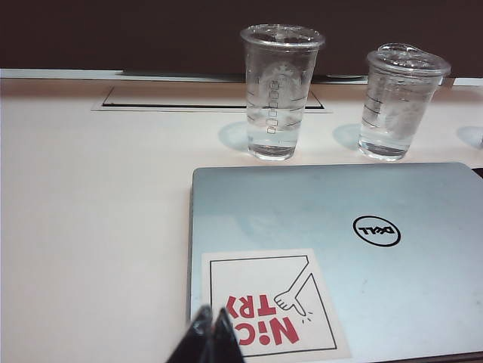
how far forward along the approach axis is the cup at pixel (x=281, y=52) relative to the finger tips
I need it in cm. roughly 31.9 cm
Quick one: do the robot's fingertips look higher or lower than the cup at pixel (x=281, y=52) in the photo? lower
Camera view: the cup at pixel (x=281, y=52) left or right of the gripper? right
